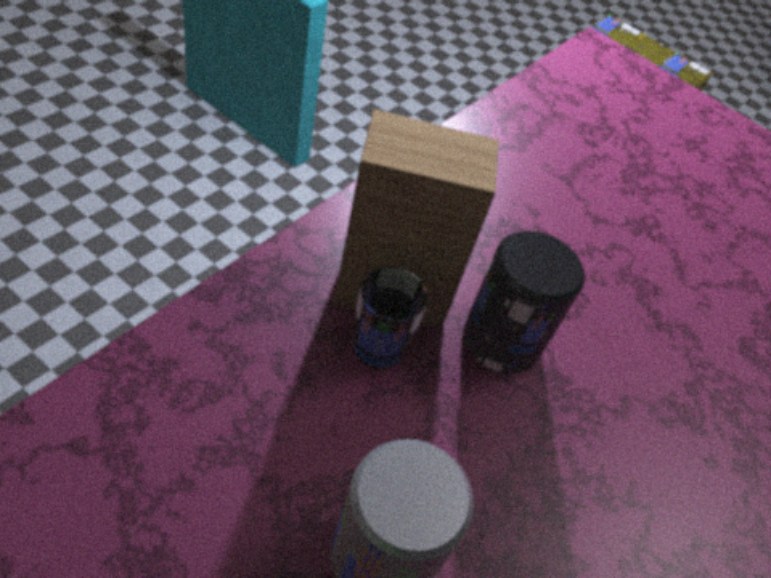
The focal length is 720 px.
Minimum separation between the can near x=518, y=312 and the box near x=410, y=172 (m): 0.018
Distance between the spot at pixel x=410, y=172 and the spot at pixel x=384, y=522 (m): 0.239
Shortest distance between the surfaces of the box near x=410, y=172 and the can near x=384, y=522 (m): 0.173
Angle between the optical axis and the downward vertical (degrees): 40
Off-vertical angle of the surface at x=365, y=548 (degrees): 1
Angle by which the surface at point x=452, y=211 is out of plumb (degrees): 0
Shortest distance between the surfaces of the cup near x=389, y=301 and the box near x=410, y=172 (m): 0.008
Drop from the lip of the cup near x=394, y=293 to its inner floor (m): 0.069
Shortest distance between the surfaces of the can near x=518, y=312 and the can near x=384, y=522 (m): 0.150
